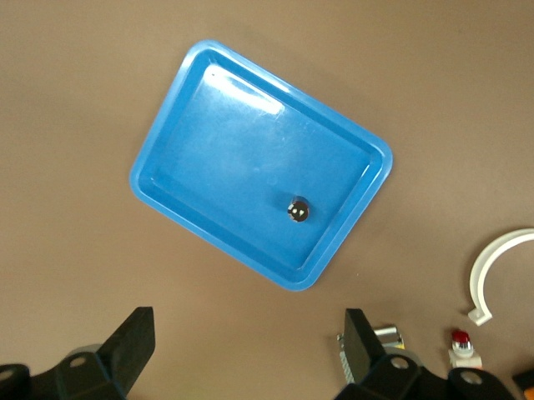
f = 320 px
Shift needed to aim at the tray near (226, 159), excluding any forward motion in inches?
2.3 in to the left, 4.0 in up
How far ahead of the fingertips is the tray near (226, 159), measured along the gripper's pointing direction in inches?
around 13.9 in
